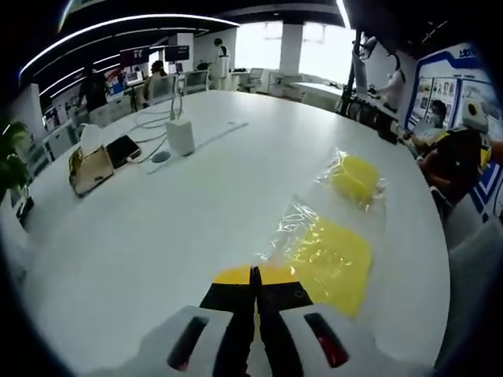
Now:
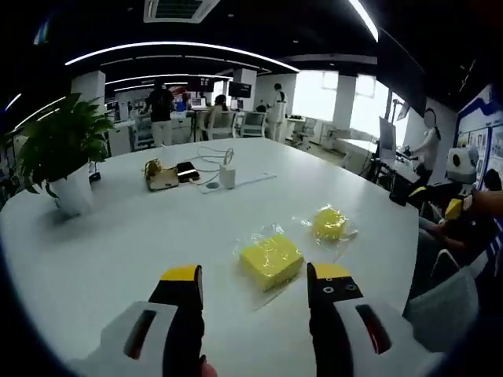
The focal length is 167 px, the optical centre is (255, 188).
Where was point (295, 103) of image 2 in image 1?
[236, 58]
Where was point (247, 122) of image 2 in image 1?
[190, 83]
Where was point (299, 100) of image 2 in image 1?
[242, 53]
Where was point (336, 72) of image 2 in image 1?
[280, 21]
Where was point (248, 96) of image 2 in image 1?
[187, 57]
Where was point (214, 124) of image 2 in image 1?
[155, 93]
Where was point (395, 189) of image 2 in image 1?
[381, 127]
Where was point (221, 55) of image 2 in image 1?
[153, 24]
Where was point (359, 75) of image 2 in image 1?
[306, 22]
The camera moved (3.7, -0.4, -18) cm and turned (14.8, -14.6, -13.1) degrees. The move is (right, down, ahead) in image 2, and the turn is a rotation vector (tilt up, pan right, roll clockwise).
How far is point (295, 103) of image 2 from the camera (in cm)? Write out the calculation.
Same point in image 1: (236, 58)
Lens distortion: too large to triangulate
Depth by eye: about 527.5 cm
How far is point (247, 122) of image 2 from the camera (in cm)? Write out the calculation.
Same point in image 1: (190, 83)
Lens distortion: too large to triangulate
Depth by eye: about 310.6 cm
